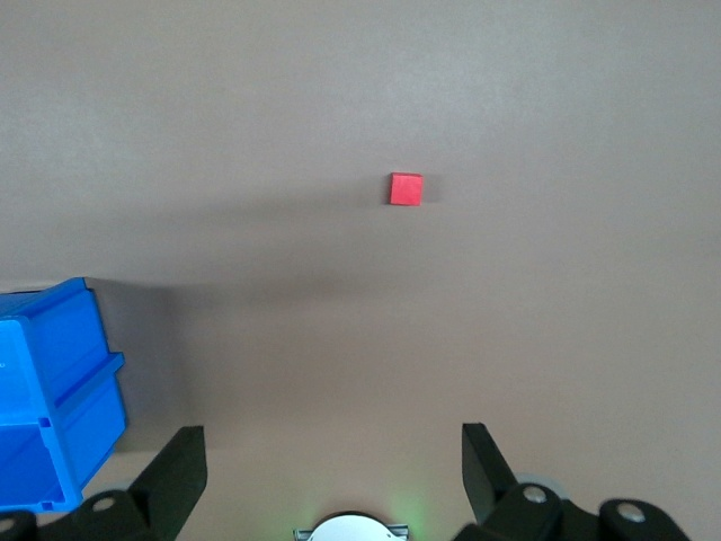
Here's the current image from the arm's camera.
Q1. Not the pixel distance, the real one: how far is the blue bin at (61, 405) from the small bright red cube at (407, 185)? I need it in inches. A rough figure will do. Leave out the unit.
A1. 19

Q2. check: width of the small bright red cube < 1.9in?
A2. Yes

